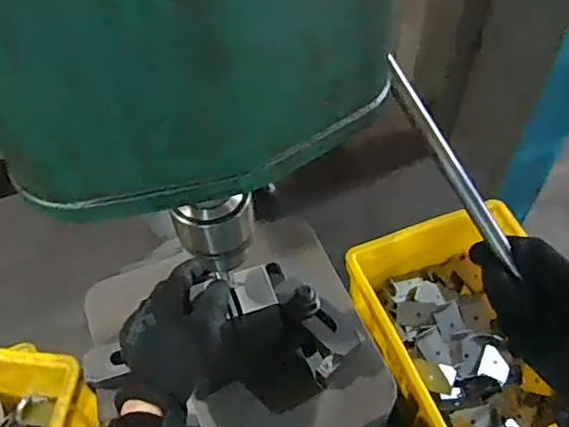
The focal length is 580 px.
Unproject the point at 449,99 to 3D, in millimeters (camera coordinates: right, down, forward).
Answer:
(414, -282, 1458)

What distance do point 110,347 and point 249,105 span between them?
36.5 cm

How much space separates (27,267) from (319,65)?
0.884m

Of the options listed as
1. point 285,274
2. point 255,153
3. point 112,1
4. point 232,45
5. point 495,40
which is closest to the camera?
point 112,1

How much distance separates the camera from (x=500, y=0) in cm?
123.9

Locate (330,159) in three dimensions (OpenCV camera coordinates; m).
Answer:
(0.083, -0.091, 1.019)

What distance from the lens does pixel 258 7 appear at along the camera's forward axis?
0.648 ft

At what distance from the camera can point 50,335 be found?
38.63 inches

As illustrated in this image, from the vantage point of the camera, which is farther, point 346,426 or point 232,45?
point 346,426

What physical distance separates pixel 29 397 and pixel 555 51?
3.677 feet

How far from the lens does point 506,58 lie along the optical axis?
128.9 centimetres

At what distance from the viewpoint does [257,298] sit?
483 millimetres

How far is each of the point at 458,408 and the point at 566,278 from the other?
1.395 feet

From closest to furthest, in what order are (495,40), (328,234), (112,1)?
1. (112,1)
2. (328,234)
3. (495,40)

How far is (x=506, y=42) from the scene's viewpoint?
1270 millimetres

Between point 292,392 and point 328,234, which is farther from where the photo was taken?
point 328,234

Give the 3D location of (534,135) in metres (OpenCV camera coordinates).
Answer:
(0.576, -0.177, 1.321)

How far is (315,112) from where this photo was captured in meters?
0.247

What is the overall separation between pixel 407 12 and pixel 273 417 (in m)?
1.242

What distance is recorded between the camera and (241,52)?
0.676 ft

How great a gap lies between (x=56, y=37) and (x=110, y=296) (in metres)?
0.457

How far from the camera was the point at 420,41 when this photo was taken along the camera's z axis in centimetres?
146.5

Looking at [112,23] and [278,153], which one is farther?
[278,153]
